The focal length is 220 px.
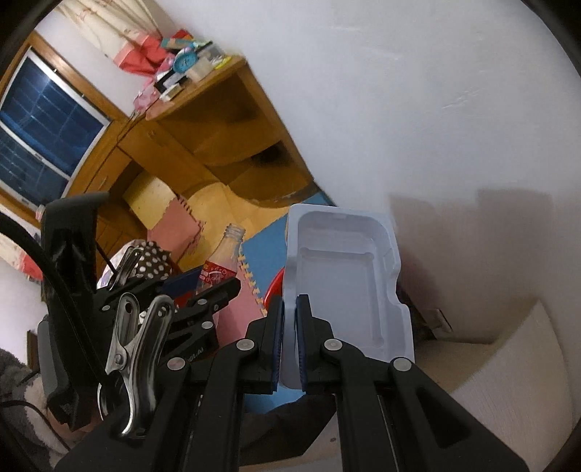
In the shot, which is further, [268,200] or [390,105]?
[268,200]

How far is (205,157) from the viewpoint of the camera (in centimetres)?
100.2

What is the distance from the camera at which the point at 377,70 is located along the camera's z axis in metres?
0.17

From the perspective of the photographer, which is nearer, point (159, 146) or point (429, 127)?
point (429, 127)

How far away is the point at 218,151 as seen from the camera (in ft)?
3.17

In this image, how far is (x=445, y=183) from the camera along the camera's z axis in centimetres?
20.1

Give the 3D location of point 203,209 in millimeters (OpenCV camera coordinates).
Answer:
(-658, -249, 1560)

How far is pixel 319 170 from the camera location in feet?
2.70

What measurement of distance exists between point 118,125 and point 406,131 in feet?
6.35

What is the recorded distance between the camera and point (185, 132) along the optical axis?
3.172ft

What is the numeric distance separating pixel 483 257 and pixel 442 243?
9.2 centimetres

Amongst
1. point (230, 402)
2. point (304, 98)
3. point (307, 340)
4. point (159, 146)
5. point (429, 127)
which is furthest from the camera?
point (159, 146)

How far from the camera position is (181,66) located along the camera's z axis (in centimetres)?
63.2

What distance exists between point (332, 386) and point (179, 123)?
47.91 inches

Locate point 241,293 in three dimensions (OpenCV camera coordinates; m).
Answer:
(-0.267, 0.271, 1.144)

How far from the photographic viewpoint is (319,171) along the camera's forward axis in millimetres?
823

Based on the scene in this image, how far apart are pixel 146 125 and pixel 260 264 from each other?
110.6 cm
